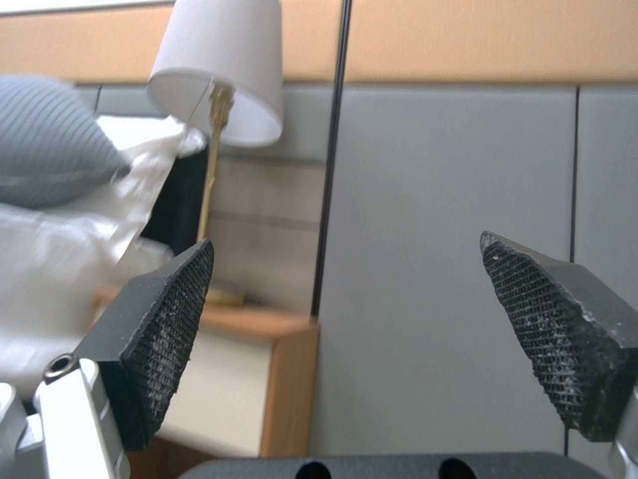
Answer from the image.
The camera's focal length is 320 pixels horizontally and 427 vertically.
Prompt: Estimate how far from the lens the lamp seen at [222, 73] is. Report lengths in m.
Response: 0.617

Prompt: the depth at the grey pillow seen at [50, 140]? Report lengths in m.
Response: 0.544

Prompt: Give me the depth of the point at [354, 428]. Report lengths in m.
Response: 0.735

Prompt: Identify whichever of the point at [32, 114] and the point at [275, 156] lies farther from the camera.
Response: point at [275, 156]

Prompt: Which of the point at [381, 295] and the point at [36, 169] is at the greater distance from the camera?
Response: point at [381, 295]

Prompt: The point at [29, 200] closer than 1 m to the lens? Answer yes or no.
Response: yes

